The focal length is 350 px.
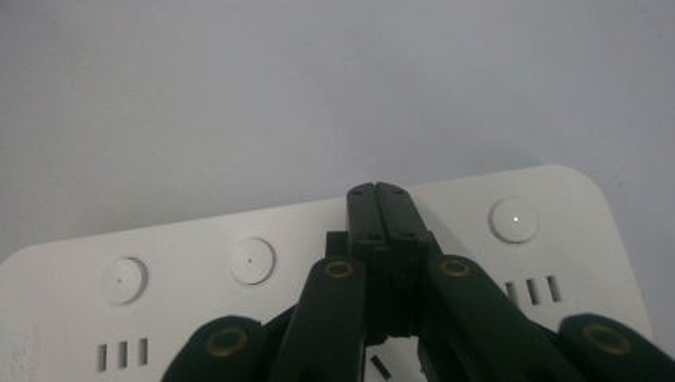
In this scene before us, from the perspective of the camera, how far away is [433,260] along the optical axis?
0.069 meters

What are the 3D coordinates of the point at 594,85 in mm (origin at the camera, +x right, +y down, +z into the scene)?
(116, -48, 155)

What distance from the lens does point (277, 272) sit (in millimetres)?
109

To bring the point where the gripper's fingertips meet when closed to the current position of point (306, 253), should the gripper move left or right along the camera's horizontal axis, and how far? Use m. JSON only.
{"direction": "left", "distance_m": 0.019}

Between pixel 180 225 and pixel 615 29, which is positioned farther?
pixel 615 29

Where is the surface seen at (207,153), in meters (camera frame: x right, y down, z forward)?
(-0.057, -0.016, 0.154)

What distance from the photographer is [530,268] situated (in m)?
0.106

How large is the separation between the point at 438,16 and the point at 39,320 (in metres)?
0.200

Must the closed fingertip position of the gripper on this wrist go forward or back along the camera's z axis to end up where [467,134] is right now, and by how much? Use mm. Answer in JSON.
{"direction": "forward", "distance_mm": 39}

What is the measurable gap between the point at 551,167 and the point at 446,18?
9.5cm

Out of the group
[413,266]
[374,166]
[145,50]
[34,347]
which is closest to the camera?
[413,266]

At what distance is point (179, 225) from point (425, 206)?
0.269 ft

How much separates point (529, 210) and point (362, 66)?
9.7 centimetres

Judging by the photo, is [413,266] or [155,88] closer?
[413,266]

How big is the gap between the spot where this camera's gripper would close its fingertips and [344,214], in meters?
0.006

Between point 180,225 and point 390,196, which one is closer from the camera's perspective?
point 390,196

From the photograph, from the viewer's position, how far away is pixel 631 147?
0.147 m

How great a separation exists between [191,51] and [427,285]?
0.160m

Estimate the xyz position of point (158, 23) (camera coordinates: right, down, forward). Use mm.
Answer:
(-90, -85, 174)

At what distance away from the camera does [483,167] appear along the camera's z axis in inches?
5.79

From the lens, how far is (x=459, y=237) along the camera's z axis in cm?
10.9

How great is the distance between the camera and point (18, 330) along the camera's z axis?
0.108 metres

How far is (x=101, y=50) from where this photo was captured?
6.73 inches

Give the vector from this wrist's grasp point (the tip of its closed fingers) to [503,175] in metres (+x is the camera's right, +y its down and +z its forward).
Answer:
(0.046, -0.011, 0.002)

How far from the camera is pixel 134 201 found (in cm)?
14.9

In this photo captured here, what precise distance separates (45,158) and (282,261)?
0.130 meters

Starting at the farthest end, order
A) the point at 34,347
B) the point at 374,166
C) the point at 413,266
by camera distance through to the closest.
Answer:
1. the point at 374,166
2. the point at 34,347
3. the point at 413,266
